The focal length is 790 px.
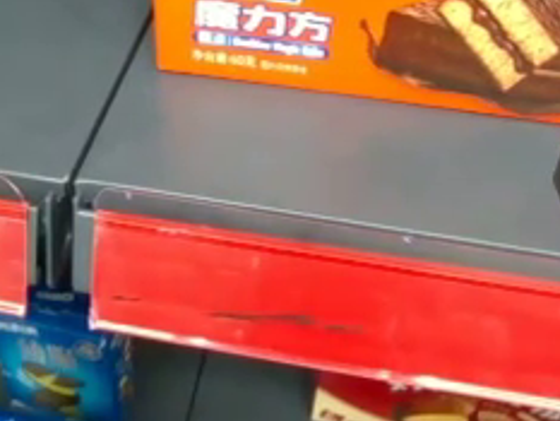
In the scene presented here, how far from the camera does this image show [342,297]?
24.6 cm

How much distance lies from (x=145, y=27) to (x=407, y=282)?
152 mm

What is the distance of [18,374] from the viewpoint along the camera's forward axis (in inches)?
22.67

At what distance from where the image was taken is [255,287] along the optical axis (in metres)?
0.247

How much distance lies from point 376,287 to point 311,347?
0.029m

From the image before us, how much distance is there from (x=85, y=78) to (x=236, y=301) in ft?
0.346

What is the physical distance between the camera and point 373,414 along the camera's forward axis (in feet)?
2.041

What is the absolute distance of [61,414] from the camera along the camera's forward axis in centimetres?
60.5

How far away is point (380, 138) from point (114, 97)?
9.7 cm

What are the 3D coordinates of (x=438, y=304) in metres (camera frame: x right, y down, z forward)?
(0.047, 0.028, 0.243)

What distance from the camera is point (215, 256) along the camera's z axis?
0.805ft

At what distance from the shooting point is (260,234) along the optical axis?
9.68 inches

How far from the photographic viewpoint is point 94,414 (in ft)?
1.967

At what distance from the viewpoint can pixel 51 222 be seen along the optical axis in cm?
24.9

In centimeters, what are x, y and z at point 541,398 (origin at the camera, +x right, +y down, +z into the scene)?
(7.9, 5.7, 25.1)

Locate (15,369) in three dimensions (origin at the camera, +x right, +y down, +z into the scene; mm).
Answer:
(-198, 118, 574)

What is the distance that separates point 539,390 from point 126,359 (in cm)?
39.9

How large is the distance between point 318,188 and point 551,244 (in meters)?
0.071
